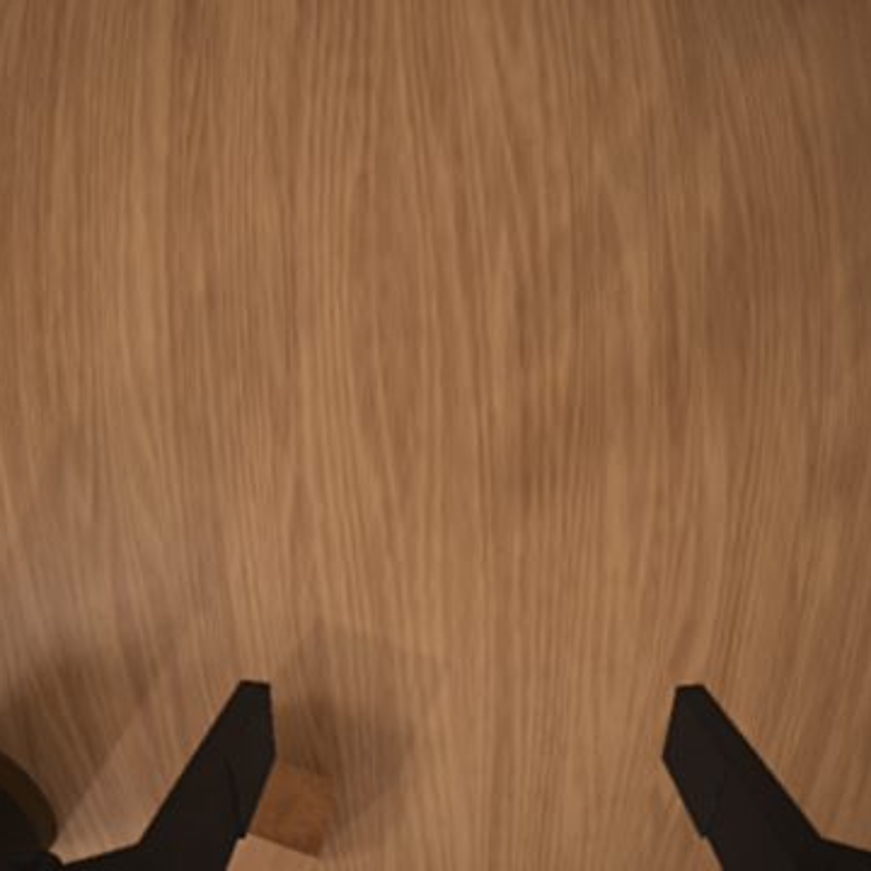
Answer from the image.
Q1. Along the gripper's forward direction, how far do the fingertips have left to the block near (x=286, y=823)? Reply in plain English.
A1. Around 1.2 inches to go.

Q2. what in-plane offset gets the end effector aligned with the block near (x=286, y=823) in the wrist cam view
Reply in plain English.
A2. That's 2.0 inches to the left and 2.4 inches down.

Q3. How far left or right of the fingertips is pixel (x=560, y=816)? Reply in plain English.
A3. Approximately 1.4 inches to the right.

Q4. How much space is there between your fingertips and pixel (x=1, y=637)? Reply in plain English.
A4. Pixel (x=1, y=637) is 7.0 inches away.

